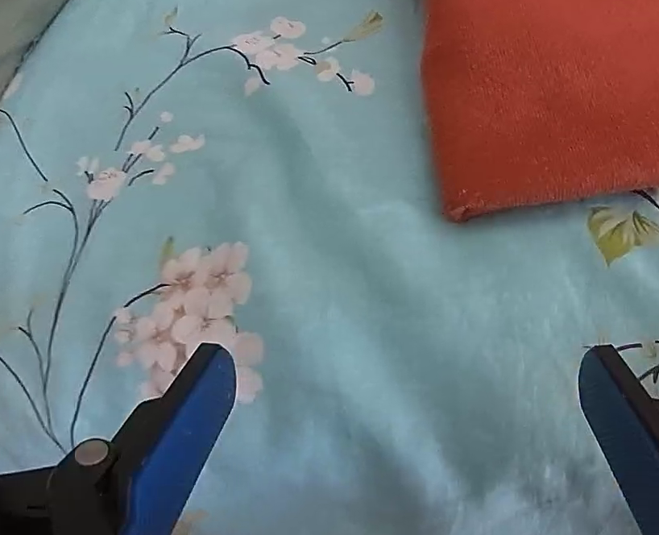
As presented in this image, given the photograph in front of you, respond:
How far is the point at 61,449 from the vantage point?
7.09 inches

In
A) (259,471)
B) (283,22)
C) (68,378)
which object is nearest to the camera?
(259,471)

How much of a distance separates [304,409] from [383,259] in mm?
60

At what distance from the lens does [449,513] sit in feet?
0.463

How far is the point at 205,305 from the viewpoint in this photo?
0.624 feet

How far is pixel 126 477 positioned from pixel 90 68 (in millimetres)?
312

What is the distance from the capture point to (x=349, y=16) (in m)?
0.255

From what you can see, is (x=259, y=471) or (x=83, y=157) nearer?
(x=259, y=471)

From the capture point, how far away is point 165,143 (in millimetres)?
243

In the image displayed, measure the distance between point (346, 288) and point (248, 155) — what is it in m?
0.085

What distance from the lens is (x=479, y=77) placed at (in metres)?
0.177

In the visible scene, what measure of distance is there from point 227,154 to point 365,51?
0.087 meters

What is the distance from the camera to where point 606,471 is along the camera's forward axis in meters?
0.131

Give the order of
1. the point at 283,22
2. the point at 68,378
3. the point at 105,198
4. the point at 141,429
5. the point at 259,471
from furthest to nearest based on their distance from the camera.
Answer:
the point at 283,22 > the point at 105,198 > the point at 68,378 > the point at 259,471 > the point at 141,429

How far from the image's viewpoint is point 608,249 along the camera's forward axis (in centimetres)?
15.9

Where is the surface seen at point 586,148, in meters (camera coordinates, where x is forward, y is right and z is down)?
(0.161, 0.093, -0.043)

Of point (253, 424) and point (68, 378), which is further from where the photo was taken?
point (68, 378)

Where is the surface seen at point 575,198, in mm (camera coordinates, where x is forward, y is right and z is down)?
(171, 92, -25)

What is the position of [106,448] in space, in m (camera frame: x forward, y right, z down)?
(0.079, -0.041, 0.033)

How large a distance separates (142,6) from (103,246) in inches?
8.36

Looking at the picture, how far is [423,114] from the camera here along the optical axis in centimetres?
20.6

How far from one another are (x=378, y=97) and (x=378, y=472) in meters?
0.158

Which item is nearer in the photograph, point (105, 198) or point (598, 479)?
point (598, 479)
